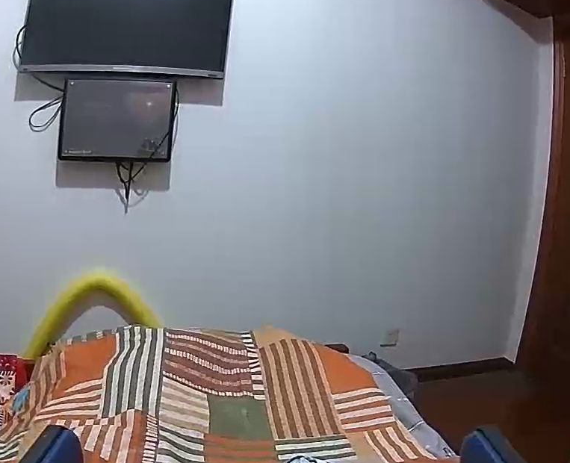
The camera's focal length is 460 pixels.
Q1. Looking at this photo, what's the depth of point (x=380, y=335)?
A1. I'd estimate 2.01 metres.

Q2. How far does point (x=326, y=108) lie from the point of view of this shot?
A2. Its depth is about 1.75 metres.

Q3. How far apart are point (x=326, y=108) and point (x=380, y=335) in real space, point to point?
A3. roughly 1.02 metres

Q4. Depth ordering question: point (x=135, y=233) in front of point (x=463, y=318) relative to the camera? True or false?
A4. True.

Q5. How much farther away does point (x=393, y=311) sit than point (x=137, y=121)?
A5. Point (x=393, y=311) is 0.56 metres farther back.

